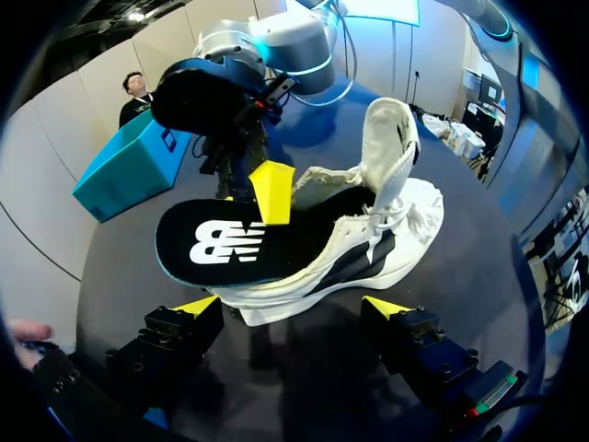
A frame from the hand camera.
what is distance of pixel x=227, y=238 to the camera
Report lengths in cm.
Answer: Approximately 10.8 centimeters.
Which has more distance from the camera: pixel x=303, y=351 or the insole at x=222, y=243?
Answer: Pixel x=303, y=351.
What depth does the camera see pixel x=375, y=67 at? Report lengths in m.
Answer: Approximately 1.450 meters.
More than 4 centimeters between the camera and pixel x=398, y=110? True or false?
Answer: True.
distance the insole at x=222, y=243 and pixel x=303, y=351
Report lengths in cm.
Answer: Approximately 14.5 centimeters.
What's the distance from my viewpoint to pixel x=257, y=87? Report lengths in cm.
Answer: Approximately 13.8 centimeters.
